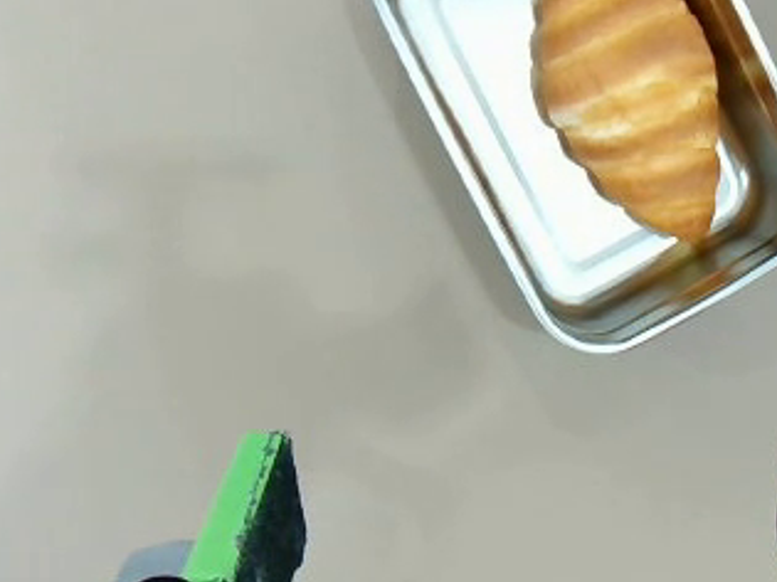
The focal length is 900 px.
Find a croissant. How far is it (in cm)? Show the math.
Position in the image: (625, 67)
Opposite edges: (536, 71), (714, 67)
Apparent size = sqrt((714 - 536)^2 + (71 - 67)^2) = 178 px
Real size ≈ 7.0 cm
Depth = focal length * real size / apparent size = 900 * 7.0 / 178 = 35.4 cm
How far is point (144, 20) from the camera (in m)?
0.353
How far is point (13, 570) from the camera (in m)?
0.356
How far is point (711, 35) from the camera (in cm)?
35.2
